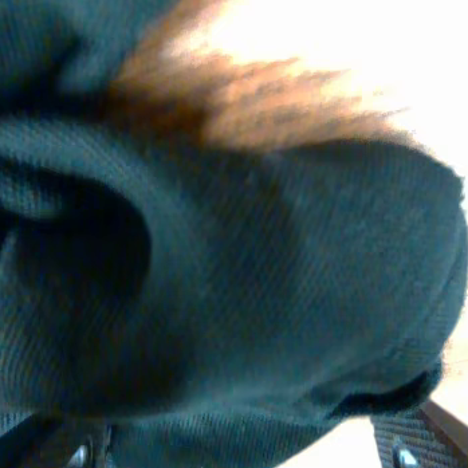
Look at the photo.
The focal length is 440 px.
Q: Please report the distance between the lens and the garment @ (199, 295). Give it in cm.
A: 7 cm
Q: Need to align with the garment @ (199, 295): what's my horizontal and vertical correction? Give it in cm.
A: Left 1 cm, then up 3 cm
